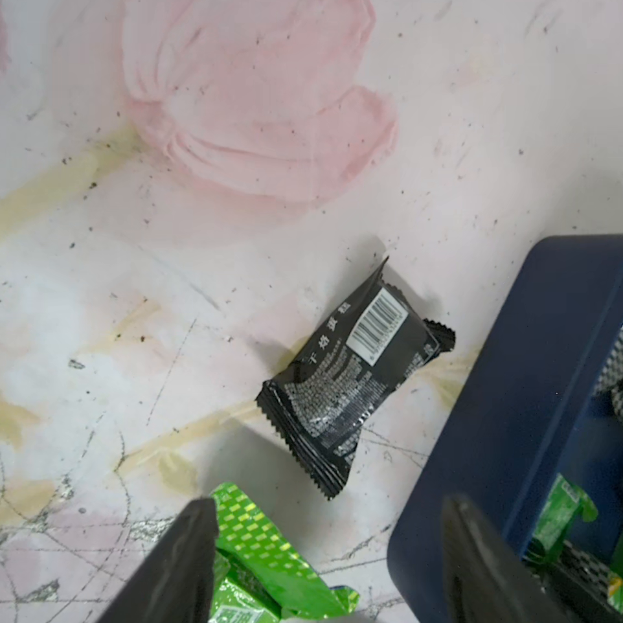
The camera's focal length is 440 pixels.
A cursor meant for the green pack @ <254, 572> was placed on the lone black pack @ <355, 361> by mistake. Which direction, as seen in this photo, corrects it: right or left?
Answer: Left.
Passing an item from the spot of the green pack @ <254, 572> to the spot of the lone black pack @ <355, 361>, which image direction does it move: left or right?
Answer: Right.
